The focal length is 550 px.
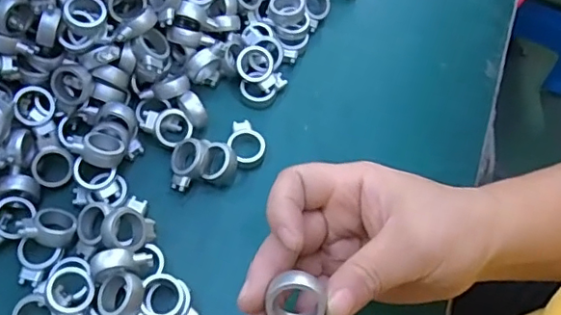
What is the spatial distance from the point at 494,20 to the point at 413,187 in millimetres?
234

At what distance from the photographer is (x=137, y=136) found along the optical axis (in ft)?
1.19

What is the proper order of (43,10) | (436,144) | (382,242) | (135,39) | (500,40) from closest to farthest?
1. (382,242)
2. (43,10)
3. (135,39)
4. (436,144)
5. (500,40)

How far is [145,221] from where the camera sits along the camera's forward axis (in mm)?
325

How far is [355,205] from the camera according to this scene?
0.27 meters

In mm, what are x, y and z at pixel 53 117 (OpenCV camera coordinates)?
(-148, -26, 347)

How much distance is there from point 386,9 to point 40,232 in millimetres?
309

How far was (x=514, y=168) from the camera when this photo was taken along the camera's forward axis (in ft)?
4.19

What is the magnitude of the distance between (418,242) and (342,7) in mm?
247

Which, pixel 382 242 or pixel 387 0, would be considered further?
pixel 387 0

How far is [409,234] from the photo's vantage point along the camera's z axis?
0.25 m

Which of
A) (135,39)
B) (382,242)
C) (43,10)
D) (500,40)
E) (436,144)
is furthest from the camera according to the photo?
(500,40)

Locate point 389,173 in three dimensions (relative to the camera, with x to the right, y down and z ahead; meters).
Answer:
(0.055, 0.008, 0.278)

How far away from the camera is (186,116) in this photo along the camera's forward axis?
36.1 centimetres

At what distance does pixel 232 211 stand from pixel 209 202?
0.02m

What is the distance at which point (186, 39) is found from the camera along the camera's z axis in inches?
14.48

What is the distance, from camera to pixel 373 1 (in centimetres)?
44.6

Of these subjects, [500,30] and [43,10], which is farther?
[500,30]

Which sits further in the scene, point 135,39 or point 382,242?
point 135,39

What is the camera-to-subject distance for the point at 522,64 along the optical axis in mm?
1240

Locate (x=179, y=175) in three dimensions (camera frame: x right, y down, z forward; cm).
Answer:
(-6.5, 1.2, 34.7)

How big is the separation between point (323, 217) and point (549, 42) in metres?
1.10

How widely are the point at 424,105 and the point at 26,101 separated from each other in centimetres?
27.6
